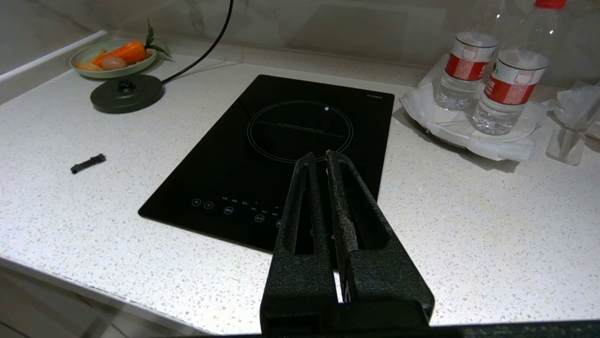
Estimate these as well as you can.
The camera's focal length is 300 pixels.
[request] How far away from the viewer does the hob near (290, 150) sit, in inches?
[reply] About 19.8 in from the camera.
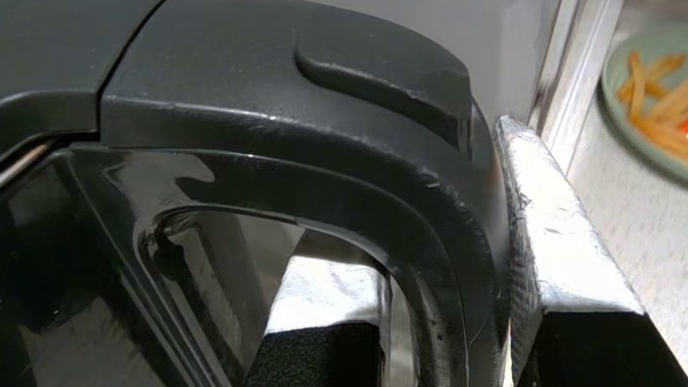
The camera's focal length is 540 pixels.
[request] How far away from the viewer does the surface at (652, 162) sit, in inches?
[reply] About 15.8 in from the camera.
